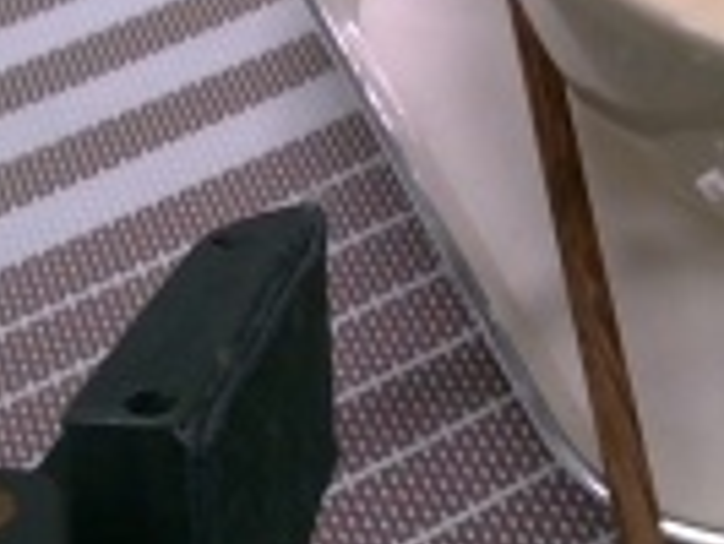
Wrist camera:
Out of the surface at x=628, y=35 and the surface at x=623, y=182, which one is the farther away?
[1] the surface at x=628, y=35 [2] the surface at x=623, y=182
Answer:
2
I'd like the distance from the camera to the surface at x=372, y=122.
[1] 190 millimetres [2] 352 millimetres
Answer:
1
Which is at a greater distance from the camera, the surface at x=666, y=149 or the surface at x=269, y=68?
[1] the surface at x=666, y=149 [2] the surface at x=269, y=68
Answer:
2
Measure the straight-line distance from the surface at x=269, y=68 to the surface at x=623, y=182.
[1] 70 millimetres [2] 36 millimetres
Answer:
1
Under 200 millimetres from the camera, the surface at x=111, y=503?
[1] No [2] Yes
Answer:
2
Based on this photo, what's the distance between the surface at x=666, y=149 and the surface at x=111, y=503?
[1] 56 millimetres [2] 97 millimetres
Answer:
2
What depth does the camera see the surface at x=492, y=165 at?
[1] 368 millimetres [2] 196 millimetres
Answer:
2
